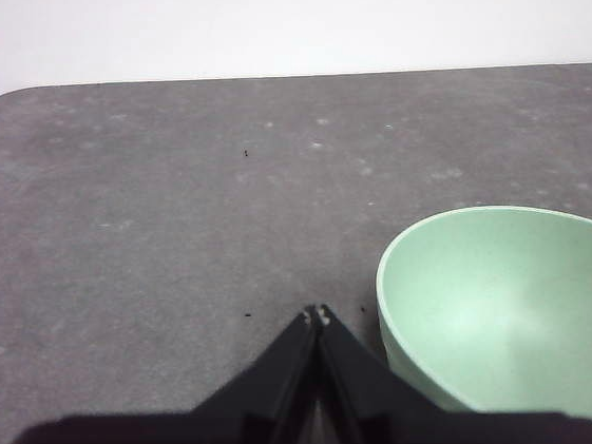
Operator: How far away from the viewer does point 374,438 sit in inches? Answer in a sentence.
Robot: Its depth is about 2.5 inches.
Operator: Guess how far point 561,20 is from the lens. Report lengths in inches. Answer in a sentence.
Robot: I'd estimate 30.2 inches.
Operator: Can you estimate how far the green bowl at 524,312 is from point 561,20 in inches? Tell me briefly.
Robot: roughly 27.4 inches
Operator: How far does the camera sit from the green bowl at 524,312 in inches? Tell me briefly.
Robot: About 10.5 inches from the camera.
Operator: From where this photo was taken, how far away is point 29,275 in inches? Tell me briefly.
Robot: 13.6 inches.
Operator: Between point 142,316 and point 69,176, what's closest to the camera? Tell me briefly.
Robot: Closer: point 142,316
